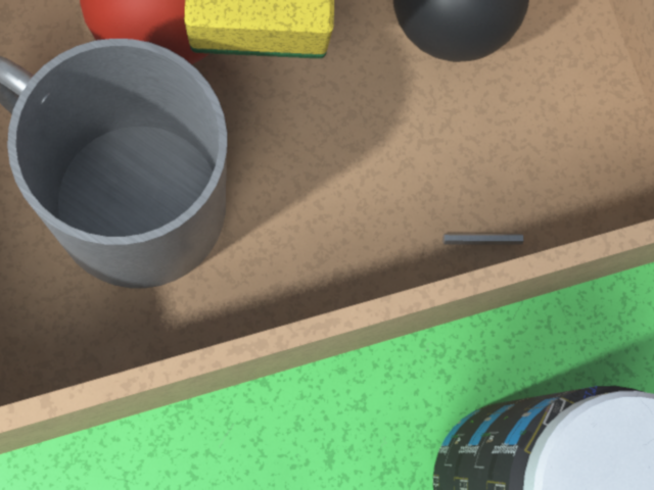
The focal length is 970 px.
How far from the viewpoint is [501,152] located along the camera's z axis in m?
0.493

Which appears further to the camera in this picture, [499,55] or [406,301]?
[499,55]

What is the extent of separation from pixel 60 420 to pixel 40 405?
0.022 metres

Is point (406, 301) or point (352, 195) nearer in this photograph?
point (406, 301)

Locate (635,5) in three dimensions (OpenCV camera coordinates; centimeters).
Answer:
(15.7, -12.2, 49.4)

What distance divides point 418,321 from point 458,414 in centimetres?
8.5

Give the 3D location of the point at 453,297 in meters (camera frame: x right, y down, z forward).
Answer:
(0.046, 0.019, 0.354)

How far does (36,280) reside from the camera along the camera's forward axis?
455mm

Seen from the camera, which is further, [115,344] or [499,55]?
[499,55]

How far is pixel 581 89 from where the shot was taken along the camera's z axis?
1.658ft

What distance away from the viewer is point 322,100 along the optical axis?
1.604 ft

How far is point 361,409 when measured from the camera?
0.462 meters

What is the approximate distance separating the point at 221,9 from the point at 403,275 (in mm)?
163

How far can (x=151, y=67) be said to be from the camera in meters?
0.397

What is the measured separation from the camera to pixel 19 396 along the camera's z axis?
0.443 meters

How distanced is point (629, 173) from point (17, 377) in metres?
0.318

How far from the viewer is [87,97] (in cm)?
41.8

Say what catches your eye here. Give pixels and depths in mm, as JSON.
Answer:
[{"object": "mug", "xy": [118, 156], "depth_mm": 468}]
